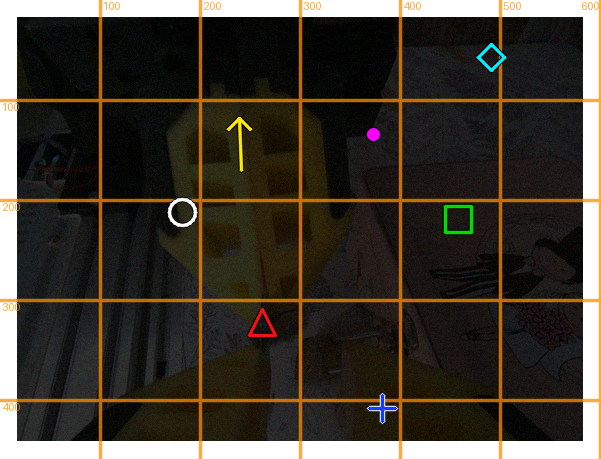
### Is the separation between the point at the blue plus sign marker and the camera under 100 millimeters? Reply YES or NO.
YES

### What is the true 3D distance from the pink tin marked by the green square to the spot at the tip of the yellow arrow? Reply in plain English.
Measured in 3D, the distance from the pink tin marked by the green square to the spot at the tip of the yellow arrow is 184 millimeters.

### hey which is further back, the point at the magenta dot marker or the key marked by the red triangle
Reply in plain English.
Of the point at the magenta dot marker and the key marked by the red triangle, the one farther from the camera is the point at the magenta dot marker.

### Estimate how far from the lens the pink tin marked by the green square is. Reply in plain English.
The range from the camera to the pink tin marked by the green square is 225 millimeters.

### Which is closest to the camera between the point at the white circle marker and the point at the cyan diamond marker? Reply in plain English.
Looking at the point at the white circle marker and the point at the cyan diamond marker, the camera sits closer to the point at the white circle marker.

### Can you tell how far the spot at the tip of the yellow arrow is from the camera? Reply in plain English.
The camera is separated from the spot at the tip of the yellow arrow by 85 millimeters.

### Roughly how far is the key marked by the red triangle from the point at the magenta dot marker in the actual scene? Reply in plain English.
A string stretched from the key marked by the red triangle to the point at the magenta dot marker would measure 380 millimeters.

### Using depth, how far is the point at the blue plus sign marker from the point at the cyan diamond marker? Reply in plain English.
The actual distance between the point at the blue plus sign marker and the point at the cyan diamond marker is close to 706 millimeters.

